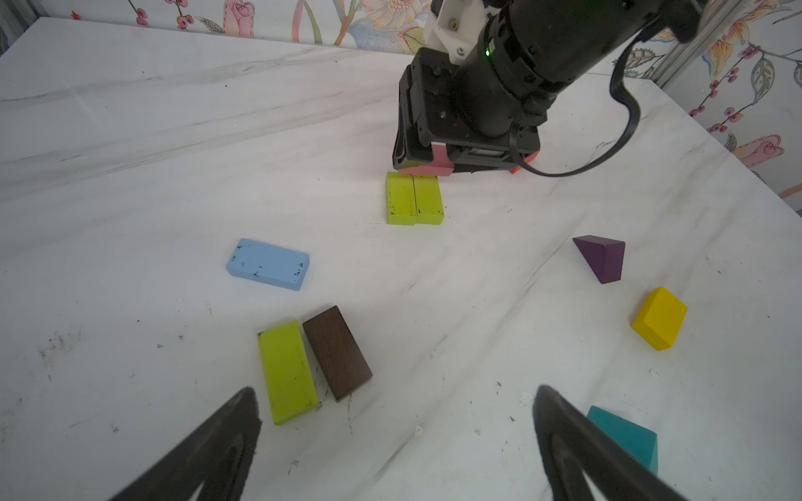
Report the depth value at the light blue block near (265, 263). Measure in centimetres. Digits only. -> 24.0
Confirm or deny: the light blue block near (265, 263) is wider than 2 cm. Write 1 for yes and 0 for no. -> 1
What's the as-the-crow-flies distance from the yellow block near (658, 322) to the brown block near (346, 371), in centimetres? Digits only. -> 30.3
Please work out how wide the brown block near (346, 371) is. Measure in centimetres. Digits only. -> 2.9
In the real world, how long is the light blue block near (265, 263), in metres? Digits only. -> 0.063
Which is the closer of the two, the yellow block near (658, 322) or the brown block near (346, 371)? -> brown block
